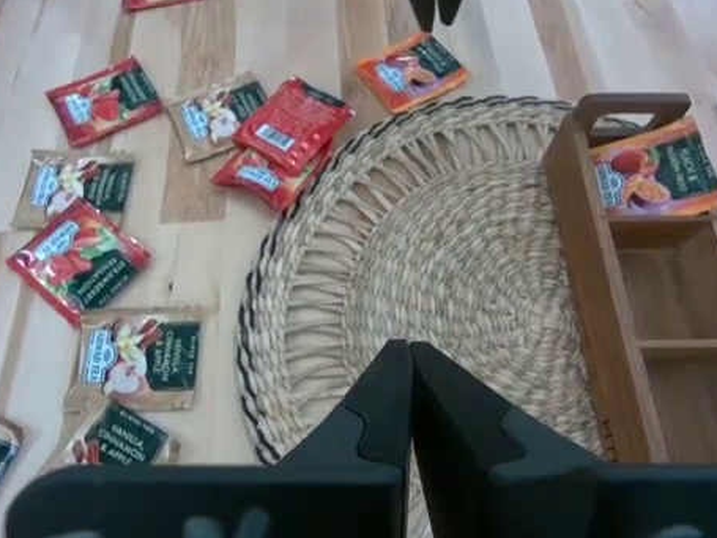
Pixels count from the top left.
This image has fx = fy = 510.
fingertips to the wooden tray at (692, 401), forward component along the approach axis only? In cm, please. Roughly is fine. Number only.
16

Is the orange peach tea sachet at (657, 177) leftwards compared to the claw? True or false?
False

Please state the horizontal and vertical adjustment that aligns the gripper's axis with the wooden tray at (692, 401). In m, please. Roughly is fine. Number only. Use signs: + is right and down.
[+0.18, +0.12]

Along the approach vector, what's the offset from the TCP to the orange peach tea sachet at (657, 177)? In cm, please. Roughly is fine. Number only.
22

